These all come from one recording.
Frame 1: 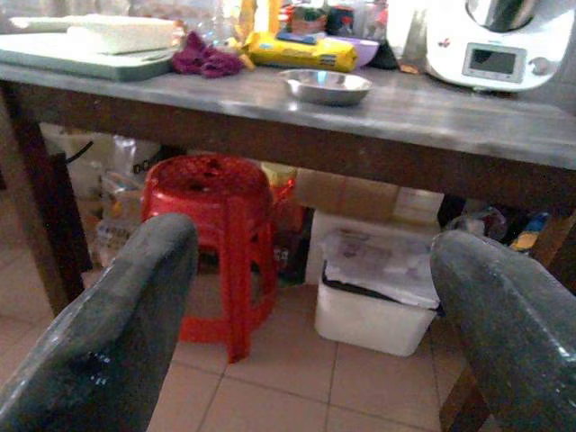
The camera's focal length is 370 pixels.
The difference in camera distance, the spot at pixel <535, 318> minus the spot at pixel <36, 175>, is -27.1 in.
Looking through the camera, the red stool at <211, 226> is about 31.8 in away.
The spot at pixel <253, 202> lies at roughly 33.3 in from the camera.
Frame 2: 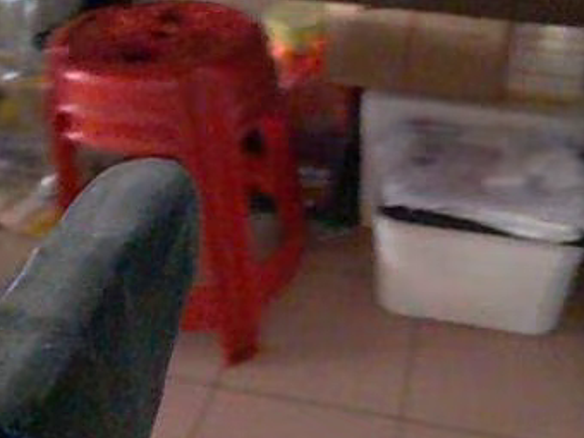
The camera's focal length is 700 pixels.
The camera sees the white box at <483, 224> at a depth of 38.9 in.
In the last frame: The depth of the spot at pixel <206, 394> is 42.4 in.
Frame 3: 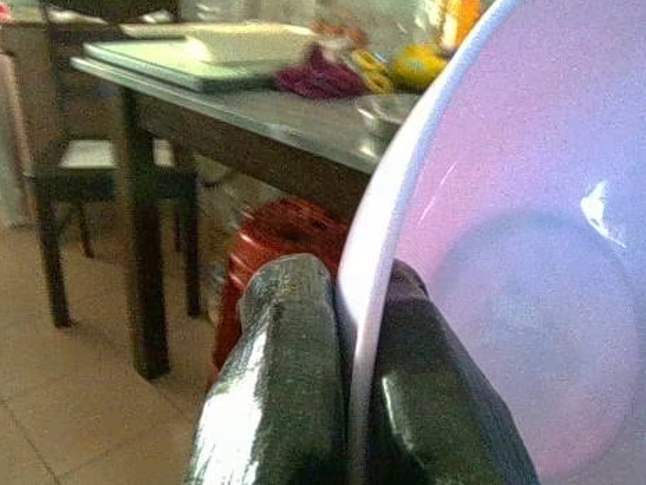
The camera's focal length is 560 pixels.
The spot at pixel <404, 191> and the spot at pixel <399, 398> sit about 1.0 in from each other.
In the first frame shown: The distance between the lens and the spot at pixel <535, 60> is 30.5 in.
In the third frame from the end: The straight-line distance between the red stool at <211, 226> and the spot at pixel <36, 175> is 14.8 in.
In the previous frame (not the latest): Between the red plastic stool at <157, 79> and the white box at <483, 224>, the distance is 19.4 in.
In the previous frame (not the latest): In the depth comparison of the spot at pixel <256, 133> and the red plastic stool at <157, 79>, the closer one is the red plastic stool at <157, 79>.
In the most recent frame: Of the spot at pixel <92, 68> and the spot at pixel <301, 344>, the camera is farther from the spot at pixel <92, 68>.
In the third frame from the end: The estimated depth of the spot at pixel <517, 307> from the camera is 2.7 in.
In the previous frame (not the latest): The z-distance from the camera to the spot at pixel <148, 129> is 35.6 in.
